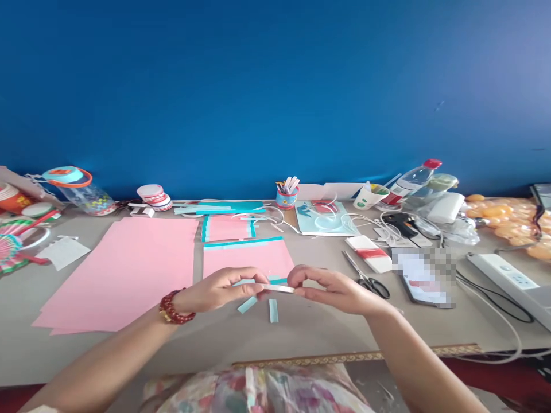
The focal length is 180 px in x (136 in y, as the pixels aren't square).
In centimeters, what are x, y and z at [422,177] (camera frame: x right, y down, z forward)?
(41.1, -11.0, 56.6)

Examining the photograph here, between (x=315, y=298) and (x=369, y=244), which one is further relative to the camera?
(x=369, y=244)

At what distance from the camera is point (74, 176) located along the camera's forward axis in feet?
1.207

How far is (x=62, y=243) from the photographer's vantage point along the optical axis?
1.289ft

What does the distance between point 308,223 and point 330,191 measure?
16.3cm

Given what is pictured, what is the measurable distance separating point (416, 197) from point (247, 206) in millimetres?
572

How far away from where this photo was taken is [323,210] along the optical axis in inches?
23.73

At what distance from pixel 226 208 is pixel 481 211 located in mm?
822

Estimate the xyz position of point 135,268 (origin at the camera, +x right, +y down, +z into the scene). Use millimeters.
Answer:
(-320, 189, 375)

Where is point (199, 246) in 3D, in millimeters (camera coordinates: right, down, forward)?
(-198, 139, 447)

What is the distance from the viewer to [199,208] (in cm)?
52.6

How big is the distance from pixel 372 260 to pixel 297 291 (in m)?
0.285

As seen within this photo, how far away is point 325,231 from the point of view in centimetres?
53.3

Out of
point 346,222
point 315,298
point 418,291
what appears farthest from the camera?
point 346,222

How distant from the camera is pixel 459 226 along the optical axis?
0.582 m

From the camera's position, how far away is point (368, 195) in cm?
59.3

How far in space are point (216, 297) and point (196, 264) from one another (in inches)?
8.10

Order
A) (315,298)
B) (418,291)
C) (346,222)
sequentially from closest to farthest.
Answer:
1. (315,298)
2. (418,291)
3. (346,222)

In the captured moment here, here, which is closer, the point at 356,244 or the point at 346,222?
the point at 356,244

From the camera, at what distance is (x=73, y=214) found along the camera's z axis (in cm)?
46.3

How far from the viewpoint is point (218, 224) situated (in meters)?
0.500

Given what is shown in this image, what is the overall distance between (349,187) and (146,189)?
1.999 feet

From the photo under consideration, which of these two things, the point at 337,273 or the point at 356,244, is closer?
the point at 337,273
